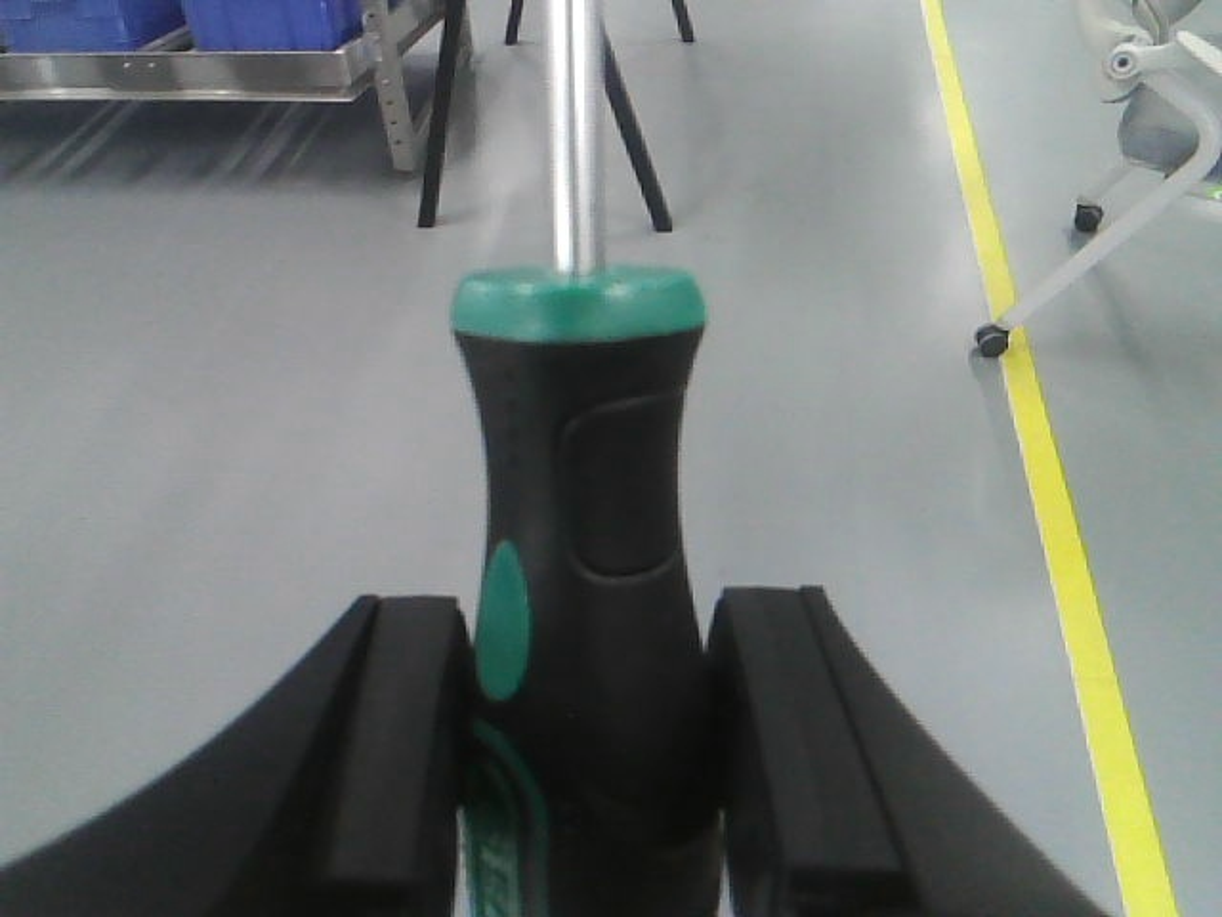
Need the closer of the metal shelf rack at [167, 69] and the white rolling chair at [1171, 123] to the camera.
the white rolling chair

